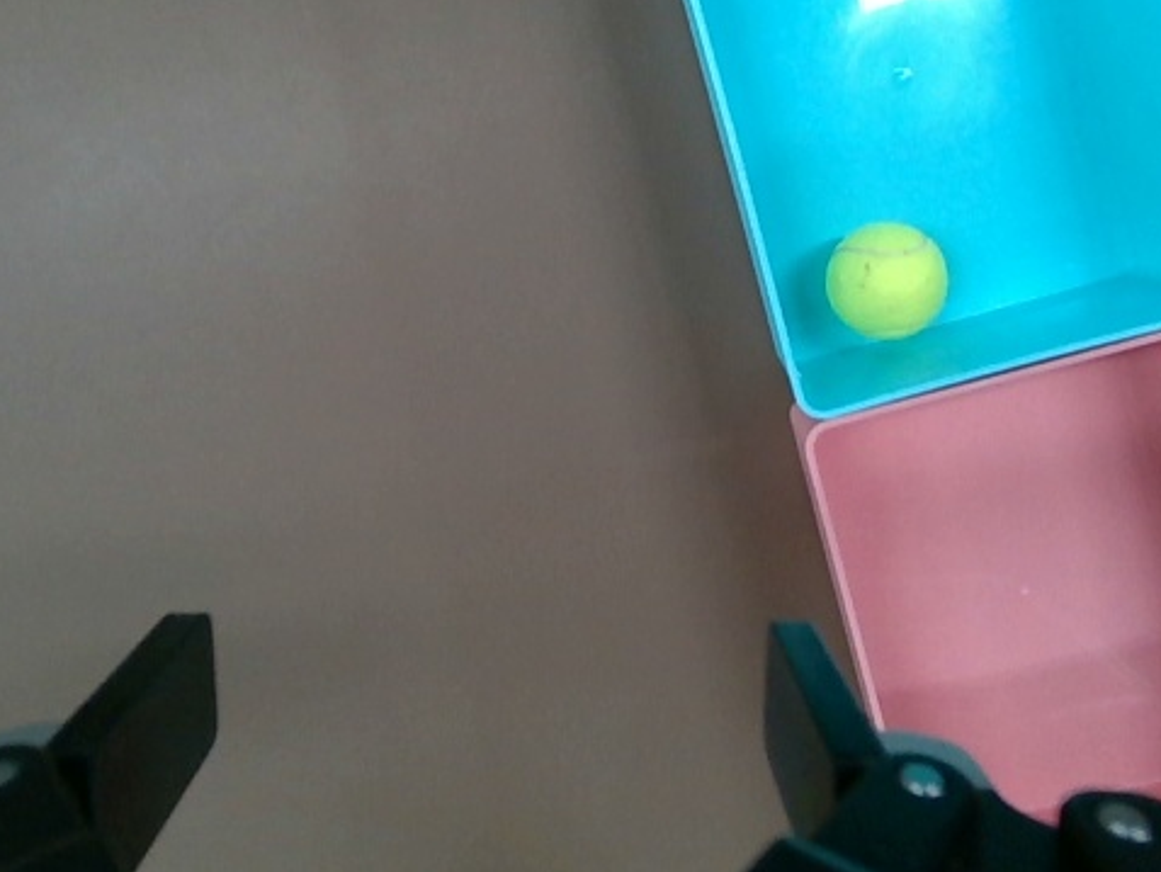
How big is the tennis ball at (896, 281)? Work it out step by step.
True span ≈ 6.4 cm
Opposite edges: (827, 281), (946, 281)
Span in pixels = 946 - 827 = 119 px
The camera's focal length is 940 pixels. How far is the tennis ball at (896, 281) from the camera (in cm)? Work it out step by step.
Depth = focal length · true span / span in pixels = 940 · 6.4 / 119 = 50.6 cm
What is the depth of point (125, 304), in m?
0.593
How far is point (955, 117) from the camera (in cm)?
55.7
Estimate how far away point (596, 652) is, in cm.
59.8
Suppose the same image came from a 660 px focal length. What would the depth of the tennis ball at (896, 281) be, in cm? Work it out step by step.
Depth = focal length · true span / span in pixels = 660 · 6.4 / 119 = 35.5 cm
